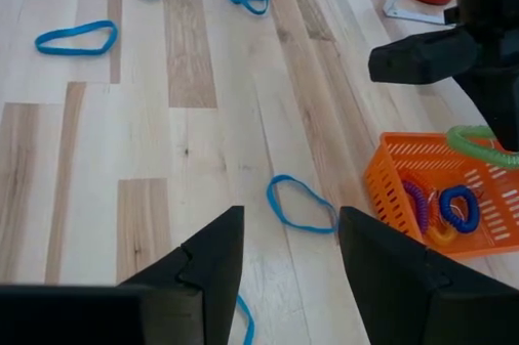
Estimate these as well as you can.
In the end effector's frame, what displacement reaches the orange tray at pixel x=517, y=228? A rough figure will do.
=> Right 0.23 meters / down 0.11 meters / forward 0.18 meters.
